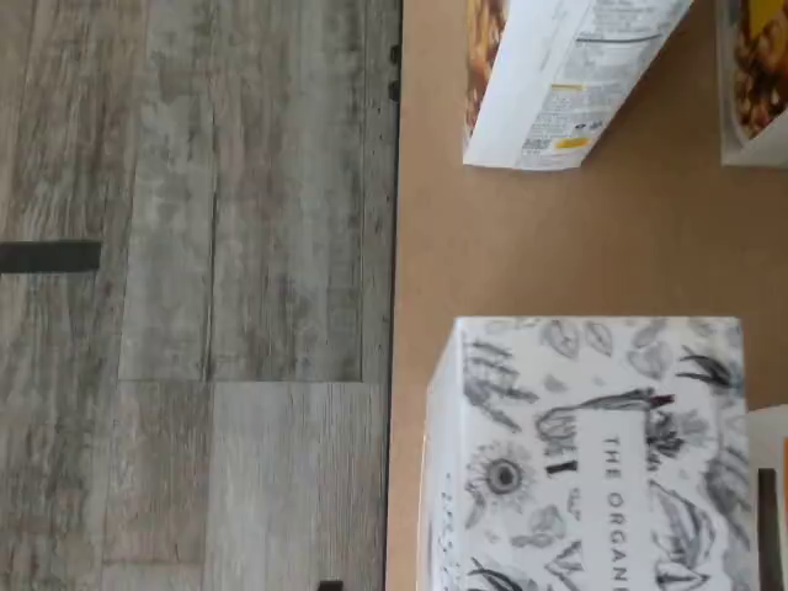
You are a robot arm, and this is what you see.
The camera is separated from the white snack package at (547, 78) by 27.3cm.
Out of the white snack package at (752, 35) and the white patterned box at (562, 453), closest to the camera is the white patterned box.
